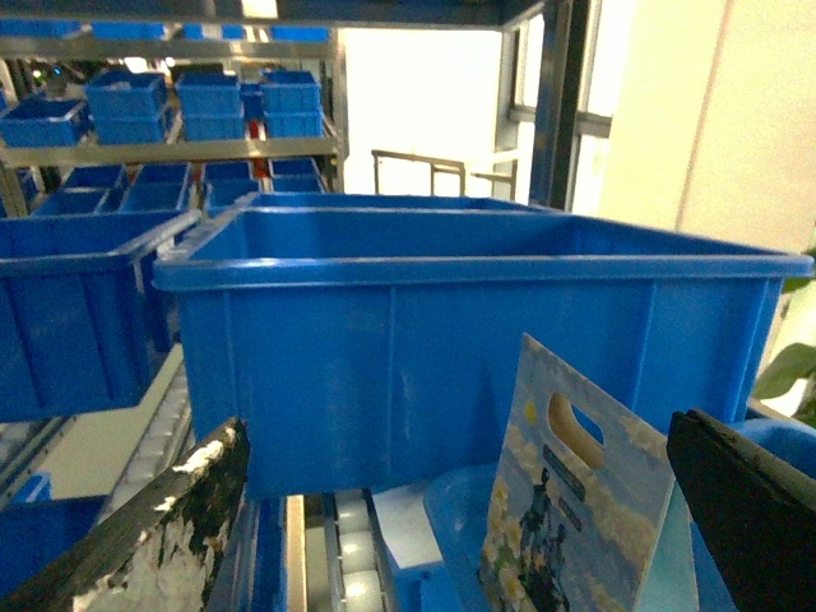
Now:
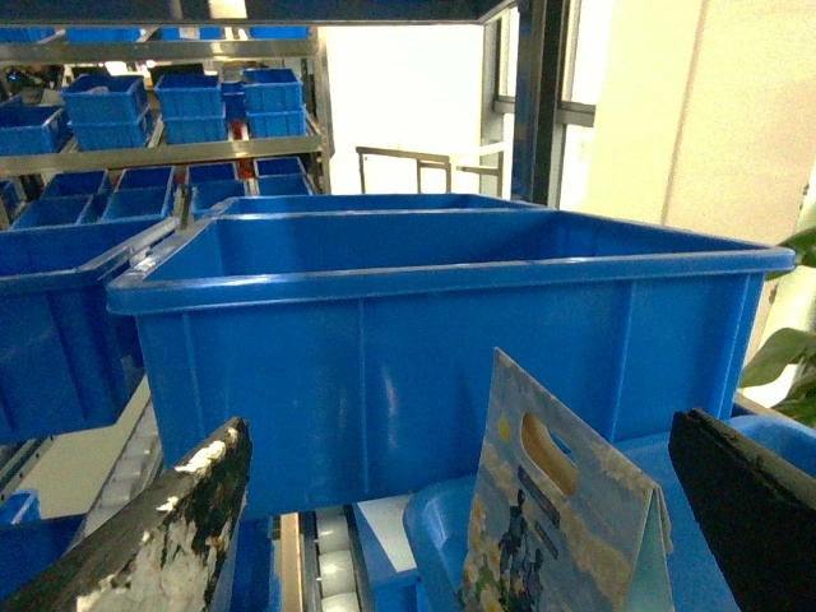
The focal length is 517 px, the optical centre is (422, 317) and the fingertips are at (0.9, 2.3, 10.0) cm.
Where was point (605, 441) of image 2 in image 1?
[634, 414]
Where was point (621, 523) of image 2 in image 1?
[648, 490]
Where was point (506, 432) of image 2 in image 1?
[532, 414]
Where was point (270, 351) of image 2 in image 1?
[304, 332]
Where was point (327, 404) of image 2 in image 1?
[354, 386]
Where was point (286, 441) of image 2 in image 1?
[312, 422]
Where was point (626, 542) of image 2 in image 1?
[653, 508]
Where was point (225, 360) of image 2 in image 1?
[260, 339]
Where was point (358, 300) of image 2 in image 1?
[390, 286]
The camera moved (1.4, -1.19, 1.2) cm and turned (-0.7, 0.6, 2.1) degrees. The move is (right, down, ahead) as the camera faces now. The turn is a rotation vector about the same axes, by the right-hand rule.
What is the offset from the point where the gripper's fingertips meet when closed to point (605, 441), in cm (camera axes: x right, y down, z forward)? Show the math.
In image 1: (634, 414)
Lens distortion: small
With the camera's turn undone = (634, 414) rotated by (0.7, -0.6, -2.1) degrees = (631, 399)
Parallax in y = 399 - 441 = -42 px
Pixels from centre = 399 - 317 = 82 px
Depth = (focal length * move down - pixels from centre * move ahead) / parallax = (517 * (-1.19) - 82 * 1.2) / (-42) = (-615.23 - 98.4) / (-42) = -713.63 / (-42) = 17.0 cm
Right of the camera = (x - centre x) * depth / focal length = (605 - 422) * 17.0 / 517 = 6.0 cm
Down from the camera = (y - centre y) * depth / focal length = (441 - 317) * 17.0 / 517 = 4.1 cm
From the fingertips = (right, down, depth) - fingertips = (6.0, 4.1, 17.0) - (0.9, 2.3, 10.0) = (5.1, 1.8, 7.0) cm
Is that point where the fingertips would close? no
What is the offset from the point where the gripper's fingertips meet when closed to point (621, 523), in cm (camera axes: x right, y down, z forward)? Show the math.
In image 1: (648, 490)
Lens distortion: small
With the camera's turn undone = (648, 490) rotated by (0.7, -0.6, -2.1) degrees = (647, 474)
Parallax in y = 474 - 523 = -49 px
Pixels from centre = 474 - 317 = 157 px
Depth = (focal length * move down - pixels from centre * move ahead) / parallax = (517 * (-1.19) - 157 * 1.2) / (-49) = (-615.23 - 188.4) / (-49) = -803.63 / (-49) = 16.4 cm
Right of the camera = (x - centre x) * depth / focal length = (621 - 422) * 16.4 / 517 = 6.3 cm
Down from the camera = (y - centre y) * depth / focal length = (523 - 317) * 16.4 / 517 = 6.5 cm
From the fingertips = (right, down, depth) - fingertips = (6.3, 6.5, 16.4) - (0.9, 2.3, 10.0) = (5.4, 4.2, 6.4) cm
Is that point where the fingertips would close? no
